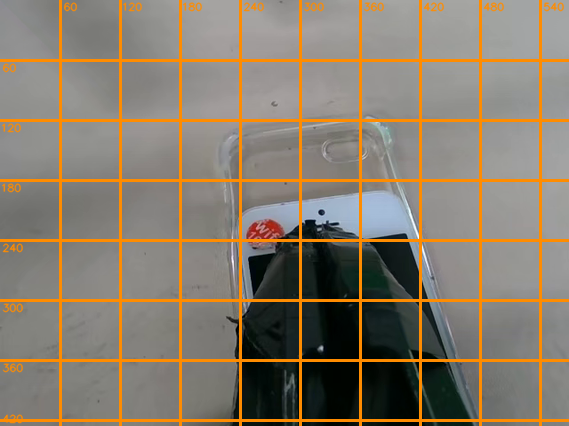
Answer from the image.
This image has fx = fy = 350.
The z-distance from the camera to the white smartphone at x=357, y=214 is 11 cm.
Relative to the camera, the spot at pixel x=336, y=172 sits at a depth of 12 cm.
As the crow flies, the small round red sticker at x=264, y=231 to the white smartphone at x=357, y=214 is 3 cm.
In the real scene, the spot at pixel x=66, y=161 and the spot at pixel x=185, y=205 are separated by 4 cm, point to point.
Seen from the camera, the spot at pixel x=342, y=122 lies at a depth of 12 cm.
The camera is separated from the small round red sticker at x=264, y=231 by 10 cm.
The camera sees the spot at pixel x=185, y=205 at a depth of 11 cm.
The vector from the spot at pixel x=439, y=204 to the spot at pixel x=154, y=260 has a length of 9 cm.
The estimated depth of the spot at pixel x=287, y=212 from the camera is 10 cm.
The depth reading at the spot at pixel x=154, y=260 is 10 cm.
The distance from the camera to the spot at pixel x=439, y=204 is 11 cm.
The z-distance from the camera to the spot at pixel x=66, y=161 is 11 cm.
